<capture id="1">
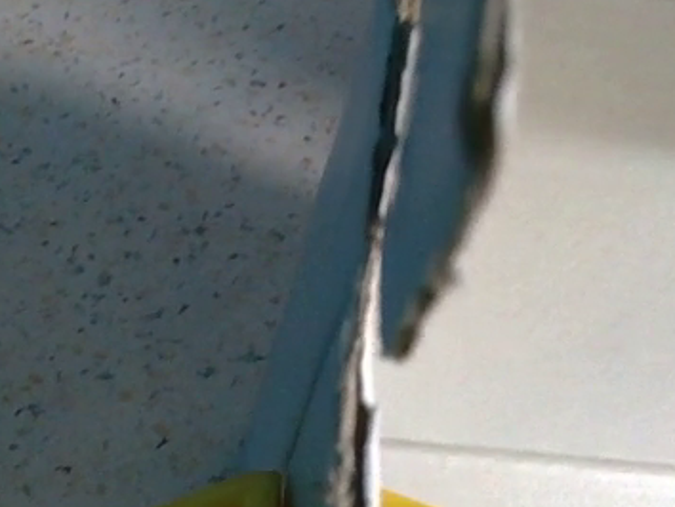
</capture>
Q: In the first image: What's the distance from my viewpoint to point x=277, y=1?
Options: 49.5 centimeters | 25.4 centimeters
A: 25.4 centimeters
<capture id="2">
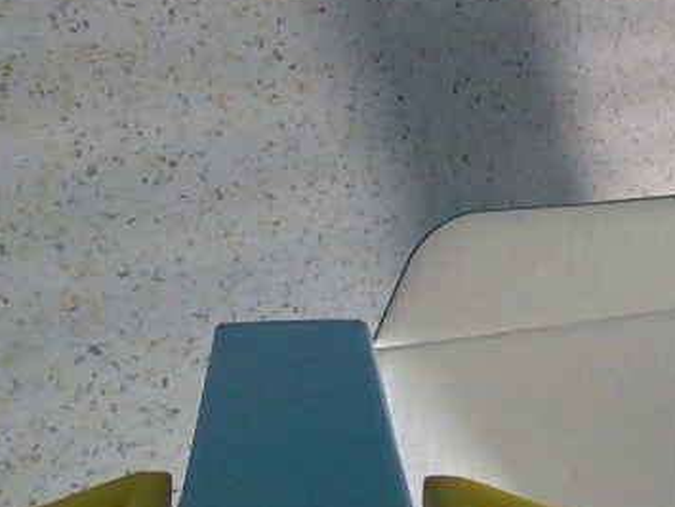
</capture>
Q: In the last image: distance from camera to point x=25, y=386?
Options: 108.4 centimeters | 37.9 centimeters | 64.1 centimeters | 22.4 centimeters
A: 22.4 centimeters
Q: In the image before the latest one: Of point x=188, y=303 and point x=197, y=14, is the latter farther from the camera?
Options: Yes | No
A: Yes
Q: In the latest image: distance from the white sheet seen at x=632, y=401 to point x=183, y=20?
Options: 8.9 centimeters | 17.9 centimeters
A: 17.9 centimeters
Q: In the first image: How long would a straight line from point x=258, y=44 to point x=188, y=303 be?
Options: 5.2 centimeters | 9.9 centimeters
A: 9.9 centimeters
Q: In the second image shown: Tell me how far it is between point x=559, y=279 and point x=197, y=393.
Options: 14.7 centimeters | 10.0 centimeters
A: 14.7 centimeters
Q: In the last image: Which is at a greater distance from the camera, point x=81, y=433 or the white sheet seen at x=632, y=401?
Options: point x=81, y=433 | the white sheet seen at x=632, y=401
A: point x=81, y=433
